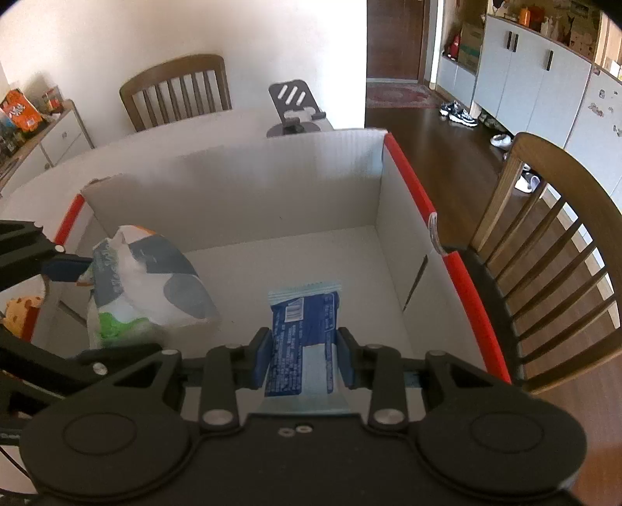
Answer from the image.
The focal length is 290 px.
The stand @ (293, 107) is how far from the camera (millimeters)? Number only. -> 356
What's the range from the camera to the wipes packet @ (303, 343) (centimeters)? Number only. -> 12.8
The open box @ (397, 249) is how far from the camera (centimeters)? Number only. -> 22.5
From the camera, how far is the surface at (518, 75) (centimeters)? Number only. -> 118.9
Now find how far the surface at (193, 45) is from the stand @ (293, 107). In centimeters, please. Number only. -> 87.3
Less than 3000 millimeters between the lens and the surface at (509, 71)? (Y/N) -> Y
